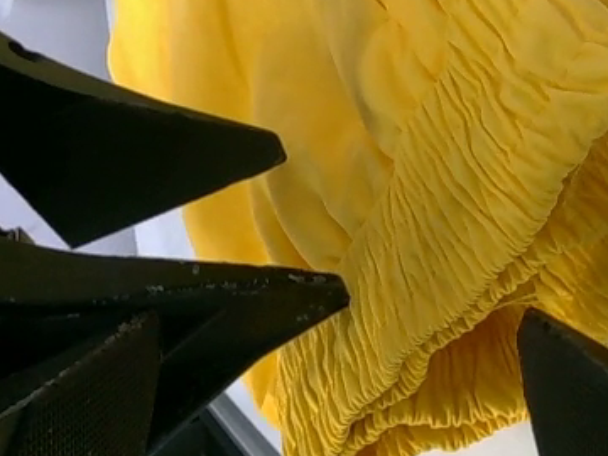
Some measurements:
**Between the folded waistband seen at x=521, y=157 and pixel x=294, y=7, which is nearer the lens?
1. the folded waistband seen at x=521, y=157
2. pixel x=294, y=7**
1

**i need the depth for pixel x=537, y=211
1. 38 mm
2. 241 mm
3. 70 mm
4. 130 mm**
4

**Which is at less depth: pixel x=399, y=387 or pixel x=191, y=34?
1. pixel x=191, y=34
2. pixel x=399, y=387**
2

